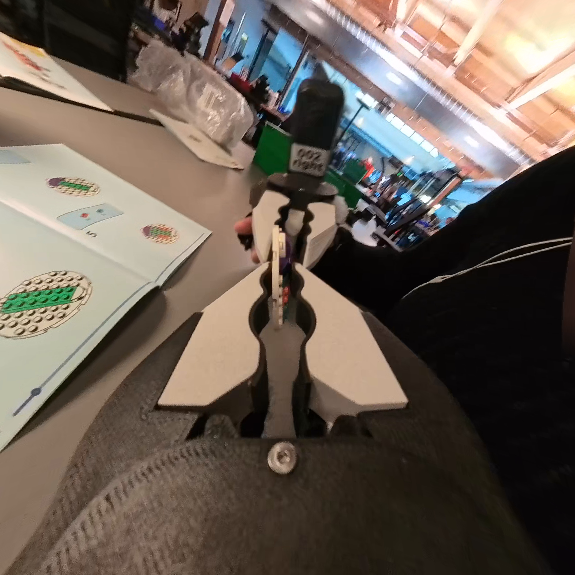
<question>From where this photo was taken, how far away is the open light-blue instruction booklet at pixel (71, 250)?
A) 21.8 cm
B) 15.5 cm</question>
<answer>B</answer>
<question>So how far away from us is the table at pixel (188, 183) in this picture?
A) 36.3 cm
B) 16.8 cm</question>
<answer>A</answer>
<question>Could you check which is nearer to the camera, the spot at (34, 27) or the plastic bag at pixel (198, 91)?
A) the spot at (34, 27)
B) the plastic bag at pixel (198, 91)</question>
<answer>B</answer>
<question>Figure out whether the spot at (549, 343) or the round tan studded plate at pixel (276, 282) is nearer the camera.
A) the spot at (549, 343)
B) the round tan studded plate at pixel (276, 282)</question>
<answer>B</answer>
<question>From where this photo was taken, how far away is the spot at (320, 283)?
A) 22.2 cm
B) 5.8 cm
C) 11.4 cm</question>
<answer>C</answer>
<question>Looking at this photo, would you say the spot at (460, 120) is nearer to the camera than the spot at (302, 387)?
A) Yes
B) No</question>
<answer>B</answer>
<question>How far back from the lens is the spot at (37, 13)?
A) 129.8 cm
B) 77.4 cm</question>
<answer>A</answer>
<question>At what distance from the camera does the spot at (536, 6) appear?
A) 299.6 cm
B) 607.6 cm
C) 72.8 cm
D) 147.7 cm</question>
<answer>A</answer>
